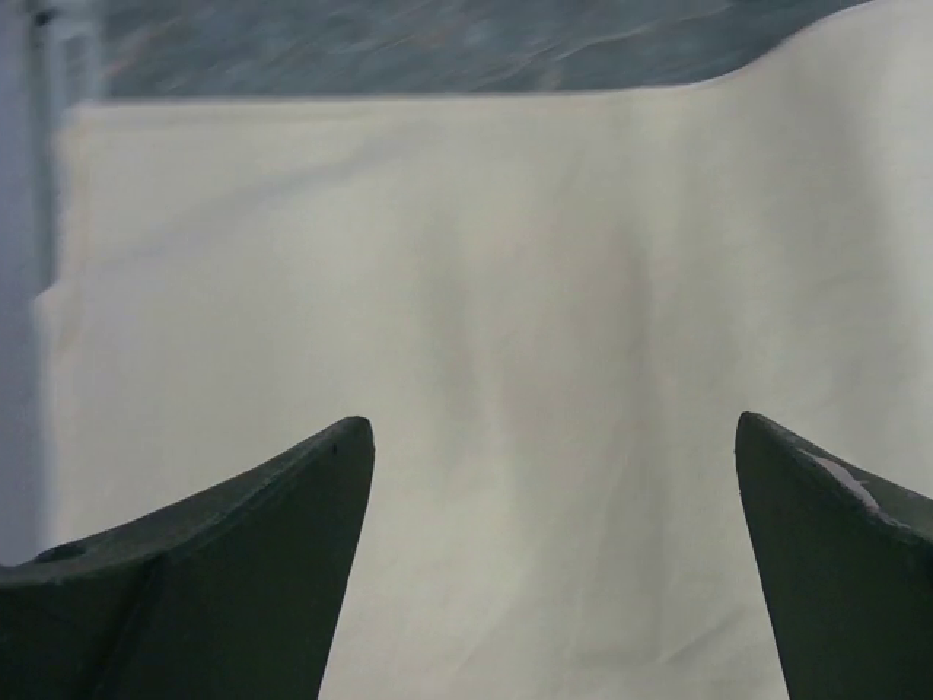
How far do I shift left or right to line up with the cloth at (821, 239)? Round it. Don't use digits.
Answer: six inches right
Approach-axis distance from fingertips to the cloth at (821, 239), please. Round it. Don't use digits.
Answer: seven inches
